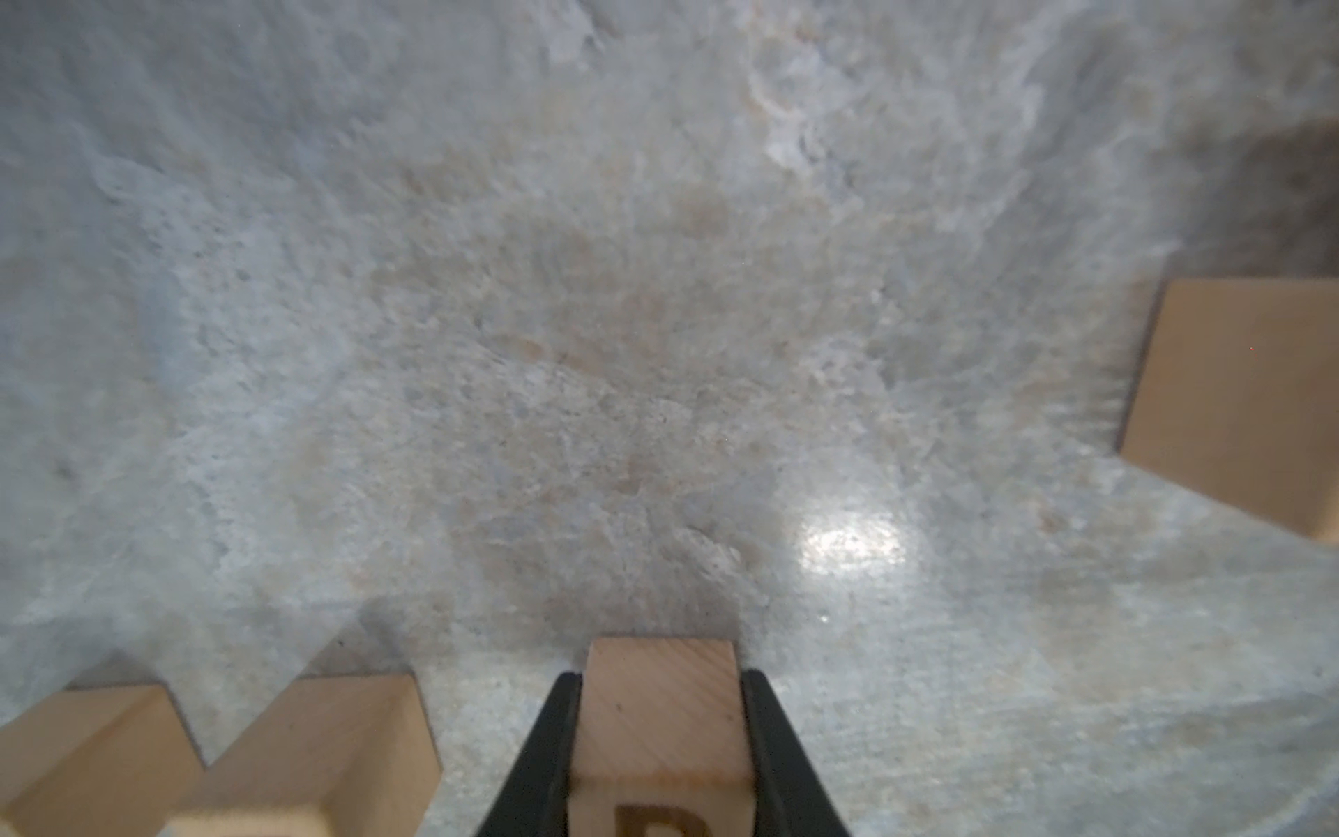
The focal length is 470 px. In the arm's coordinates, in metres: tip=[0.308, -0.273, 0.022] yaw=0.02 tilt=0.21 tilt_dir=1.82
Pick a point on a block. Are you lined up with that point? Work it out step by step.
Block: at (662, 762)
Spot straight below the gripper: (660, 691)
Gap right in the image: about 0.001 m
Gap up in the image: about 0.006 m (as if seen from straight overhead; perspective puts the point's pixel below the landing spot)
Image right, in the arm's axes = (cos(yaw), sin(yaw)) = (cos(0.02), sin(0.02)) = (1.000, 0.020)
Image up, in the arm's axes = (-sin(yaw), cos(yaw)) = (-0.020, 1.000)
Move = gap right * image right + gap up * image up = 0.001 * (1.000, 0.020) + 0.006 * (-0.020, 1.000) = (0.001, 0.006) m
New position = tip + move = (0.308, -0.273) + (0.001, 0.006) = (0.309, -0.267) m
Length of the move = sqrt(0.001^2 + 0.006^2) = 0.006 m
Lined up (within 0.02 m)? 0.006 < 0.02, so yes
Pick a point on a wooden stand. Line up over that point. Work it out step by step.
Wooden stand: at (332, 768)
Spot straight below the gripper: (660, 691)
Gap right in the image: about -0.059 m
Gap up in the image: about -0.006 m
Image right, in the arm's axes = (cos(yaw), sin(yaw)) = (cos(0.02), sin(0.02)) = (1.000, 0.020)
Image up, in the arm's axes = (-sin(yaw), cos(yaw)) = (-0.020, 1.000)
Move = gap right * image right + gap up * image up = -0.059 * (1.000, 0.020) + (-0.006) * (-0.020, 1.000) = (-0.059, -0.007) m
New position = tip + move = (0.308, -0.273) + (-0.059, -0.007) = (0.249, -0.280) m
Length of the move = sqrt((-0.059)^2 + (-0.007)^2) = 0.059 m
Lined up to begin with (within 0.02 m)? 0.059 >= 0.02, so no
